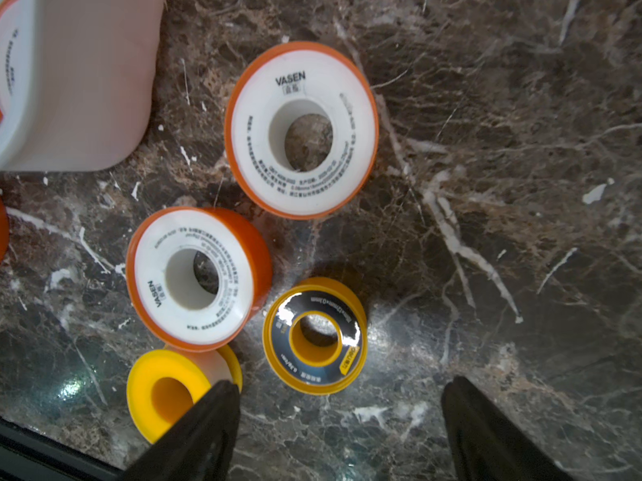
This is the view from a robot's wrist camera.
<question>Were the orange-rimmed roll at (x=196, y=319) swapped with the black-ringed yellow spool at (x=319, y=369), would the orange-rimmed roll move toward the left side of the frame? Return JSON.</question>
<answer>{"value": "no"}</answer>
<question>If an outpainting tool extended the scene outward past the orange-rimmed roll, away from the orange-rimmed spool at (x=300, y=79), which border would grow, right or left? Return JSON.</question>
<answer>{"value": "left"}</answer>
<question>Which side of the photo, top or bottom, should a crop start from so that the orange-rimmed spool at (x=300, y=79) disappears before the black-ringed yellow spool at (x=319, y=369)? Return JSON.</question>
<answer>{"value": "top"}</answer>
